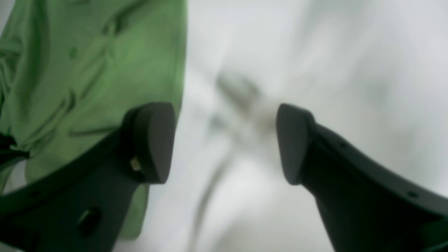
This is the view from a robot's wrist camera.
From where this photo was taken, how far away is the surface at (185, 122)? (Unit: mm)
Approx. 198 millimeters.
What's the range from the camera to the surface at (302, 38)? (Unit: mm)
Approx. 178 millimeters.
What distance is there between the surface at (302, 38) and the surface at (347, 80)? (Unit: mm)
Approx. 56 millimeters.
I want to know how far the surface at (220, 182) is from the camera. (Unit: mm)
Approx. 188 millimeters.
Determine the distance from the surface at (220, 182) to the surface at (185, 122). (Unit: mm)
Approx. 70 millimeters.
